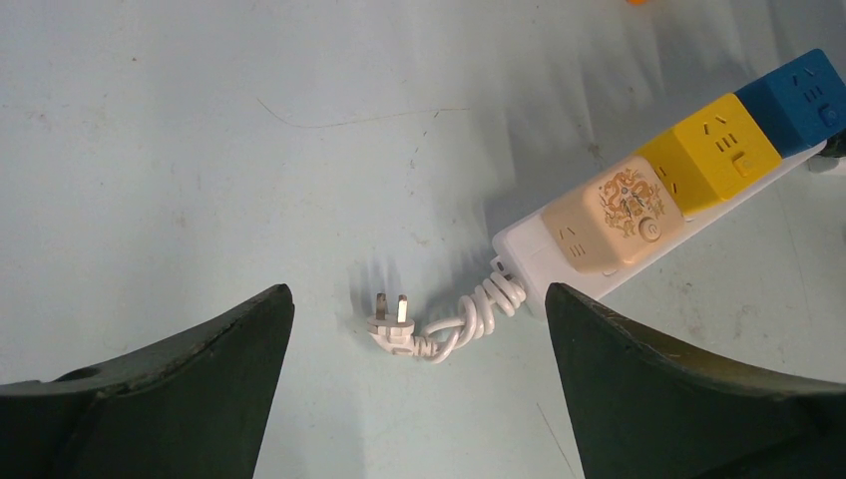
(1) How far are the fingers' ends from the yellow cube near 712,155?
Solution: 0.24 m
(2) If the gripper were to line up with the blue cube plug, would it shift left or right?
Solution: right
(3) Along the direction of approach, how far does the power strip near 530,259 lie ahead of the tips?
Solution: 0.10 m
(4) gripper to the power strip near 530,259: go left or go right?
Solution: right
